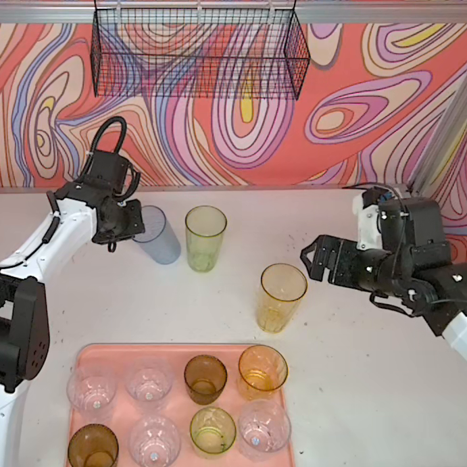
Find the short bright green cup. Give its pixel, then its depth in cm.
(212, 424), 84.6 cm
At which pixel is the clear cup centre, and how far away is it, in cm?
(265, 430), 85.3 cm
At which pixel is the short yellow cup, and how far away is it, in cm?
(262, 370), 91.7 cm
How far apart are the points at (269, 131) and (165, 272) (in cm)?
41.2
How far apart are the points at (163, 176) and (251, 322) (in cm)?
44.9
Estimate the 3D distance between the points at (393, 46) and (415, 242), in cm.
60.0
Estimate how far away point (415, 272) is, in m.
0.572
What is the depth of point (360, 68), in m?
1.031
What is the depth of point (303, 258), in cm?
76.8
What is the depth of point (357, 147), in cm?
118.0
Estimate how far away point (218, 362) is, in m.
0.854
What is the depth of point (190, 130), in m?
1.152
